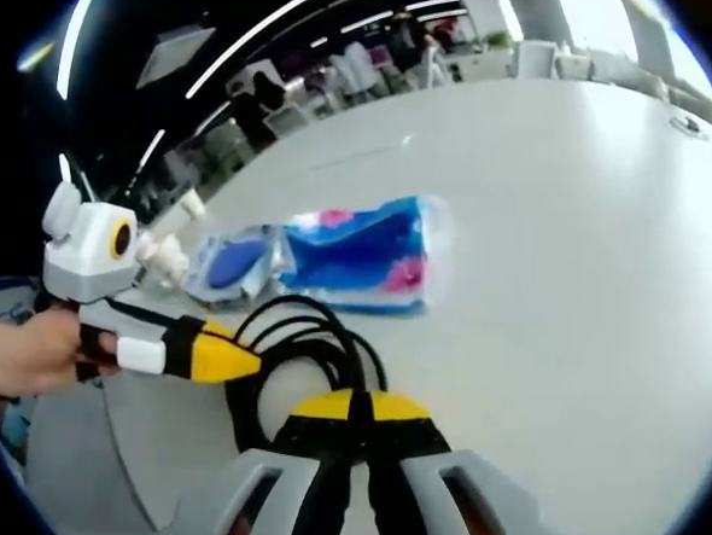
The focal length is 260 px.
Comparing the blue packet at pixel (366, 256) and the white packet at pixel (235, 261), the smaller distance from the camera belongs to the blue packet.
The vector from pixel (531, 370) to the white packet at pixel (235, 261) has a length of 30.9 centimetres.
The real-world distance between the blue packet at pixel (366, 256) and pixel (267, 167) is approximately 62.2 centimetres.
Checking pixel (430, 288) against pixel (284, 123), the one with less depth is pixel (430, 288).
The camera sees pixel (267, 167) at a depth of 67.6 centimetres.
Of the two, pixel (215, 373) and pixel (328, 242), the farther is pixel (328, 242).
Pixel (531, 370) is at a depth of 9.8 centimetres.
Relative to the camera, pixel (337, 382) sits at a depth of 14.3 centimetres.
